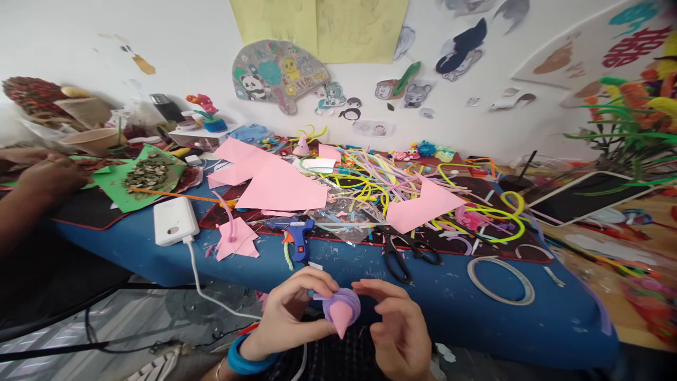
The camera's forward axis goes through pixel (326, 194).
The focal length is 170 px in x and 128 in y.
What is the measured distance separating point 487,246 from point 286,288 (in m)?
0.389

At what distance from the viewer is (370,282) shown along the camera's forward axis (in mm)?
186

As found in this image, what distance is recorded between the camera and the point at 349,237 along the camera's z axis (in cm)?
33.8

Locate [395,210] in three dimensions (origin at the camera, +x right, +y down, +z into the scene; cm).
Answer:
(15.7, 4.8, 38.0)

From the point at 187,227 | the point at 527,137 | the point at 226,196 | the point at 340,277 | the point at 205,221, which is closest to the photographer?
the point at 340,277

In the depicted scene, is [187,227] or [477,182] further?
[477,182]

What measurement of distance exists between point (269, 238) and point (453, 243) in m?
0.369

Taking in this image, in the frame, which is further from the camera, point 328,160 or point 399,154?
point 399,154

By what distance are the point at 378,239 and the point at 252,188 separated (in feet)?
1.137

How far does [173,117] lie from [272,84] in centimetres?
47.5

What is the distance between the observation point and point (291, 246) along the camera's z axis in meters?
0.328

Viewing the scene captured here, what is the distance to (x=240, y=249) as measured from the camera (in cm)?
33.0

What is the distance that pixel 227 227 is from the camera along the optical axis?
346 millimetres

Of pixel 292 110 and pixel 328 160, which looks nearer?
pixel 328 160

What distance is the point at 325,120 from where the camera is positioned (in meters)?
0.595

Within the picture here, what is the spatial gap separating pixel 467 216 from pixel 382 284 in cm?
29.6

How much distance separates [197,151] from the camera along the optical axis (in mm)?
666

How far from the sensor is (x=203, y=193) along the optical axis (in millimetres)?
451

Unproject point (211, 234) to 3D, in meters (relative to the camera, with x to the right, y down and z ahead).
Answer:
(-0.245, 0.113, 0.358)

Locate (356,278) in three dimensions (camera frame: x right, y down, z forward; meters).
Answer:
(0.052, 0.191, 0.287)

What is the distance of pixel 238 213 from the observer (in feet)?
1.315

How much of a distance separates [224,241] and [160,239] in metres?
0.124

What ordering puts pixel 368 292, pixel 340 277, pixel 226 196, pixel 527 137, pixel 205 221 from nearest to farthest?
pixel 368 292 → pixel 340 277 → pixel 205 221 → pixel 226 196 → pixel 527 137
